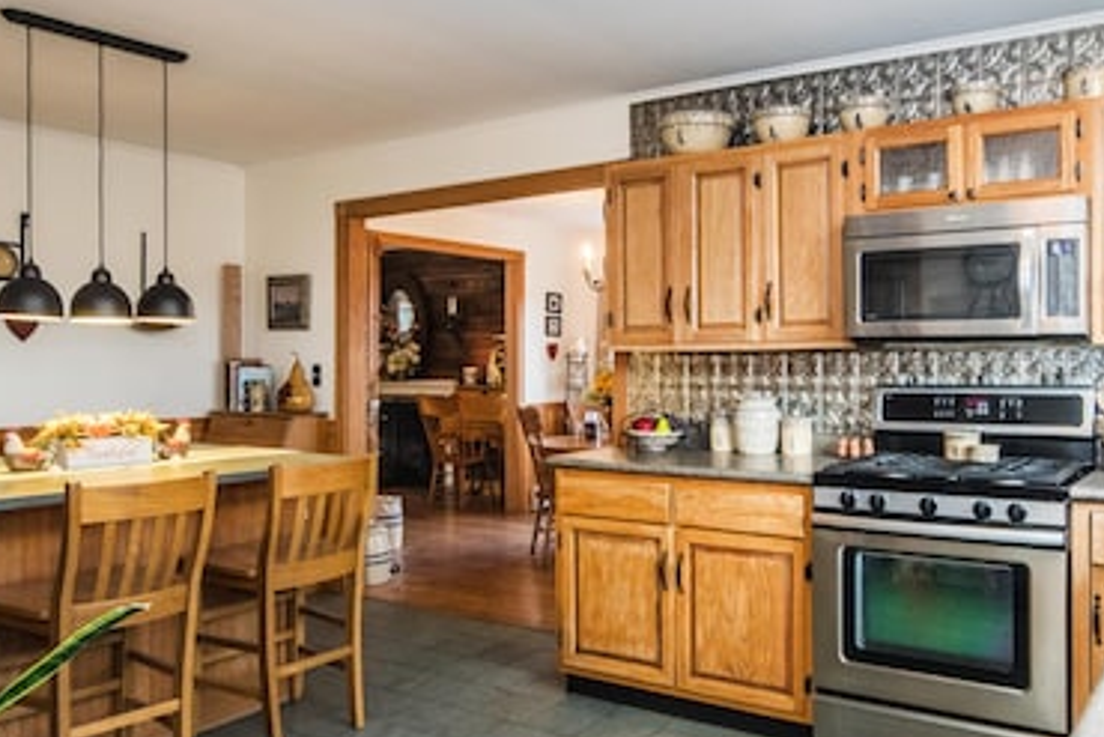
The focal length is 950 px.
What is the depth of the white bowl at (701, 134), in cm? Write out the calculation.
Opposite edges: (659, 132), (733, 128)
Real size: about 28.3 cm
Apparent size = sqrt((733 - 659)^2 + (132 - 128)^2) = 74 px
Distance = focal length * real size / apparent size = 950 * 28.3 / 74 = 363.3 cm
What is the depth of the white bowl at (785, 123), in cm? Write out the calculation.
Opposite edges: (751, 125), (812, 120)
Real size: about 22.6 cm
Apparent size = sqrt((812 - 751)^2 + (125 - 120)^2) = 61 px
Distance = focal length * real size / apparent size = 950 * 22.6 / 61 = 352.0 cm
